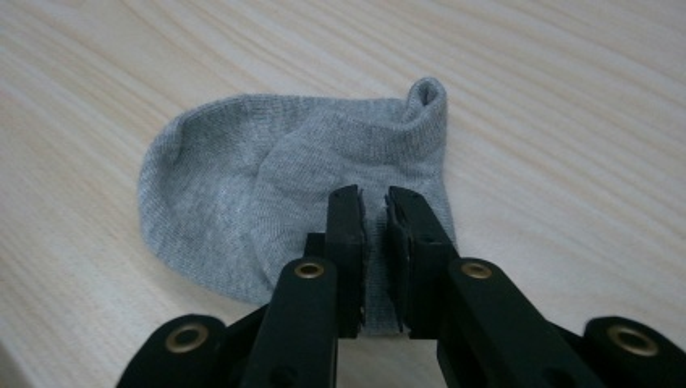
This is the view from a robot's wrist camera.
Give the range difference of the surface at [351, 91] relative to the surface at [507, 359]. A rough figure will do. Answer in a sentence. Along the viewing axis, the surface at [351, 91] lies beyond the surface at [507, 359] by 4 inches.
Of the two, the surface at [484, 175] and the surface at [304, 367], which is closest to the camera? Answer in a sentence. Checking the surface at [484, 175] against the surface at [304, 367], the one with less depth is the surface at [304, 367].
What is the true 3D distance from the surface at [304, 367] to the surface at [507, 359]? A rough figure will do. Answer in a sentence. The surface at [304, 367] and the surface at [507, 359] are 1 inch apart.
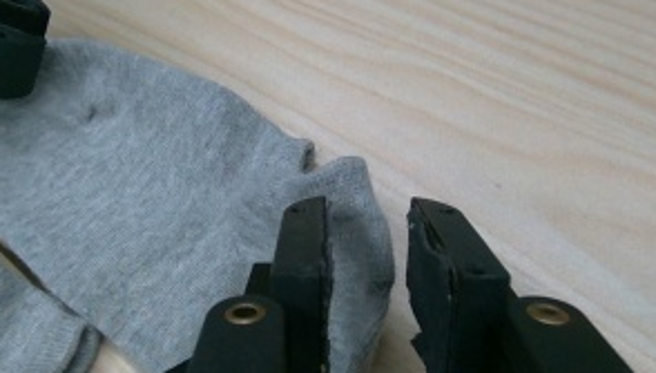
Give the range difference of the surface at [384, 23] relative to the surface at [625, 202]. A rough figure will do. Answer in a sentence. Along the viewing axis, the surface at [384, 23] lies beyond the surface at [625, 202] by 2 inches.
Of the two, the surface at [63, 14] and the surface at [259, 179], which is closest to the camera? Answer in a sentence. Checking the surface at [63, 14] against the surface at [259, 179], the one with less depth is the surface at [259, 179].
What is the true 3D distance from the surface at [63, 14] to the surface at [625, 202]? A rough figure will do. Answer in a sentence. The surface at [63, 14] and the surface at [625, 202] are 9 inches apart.
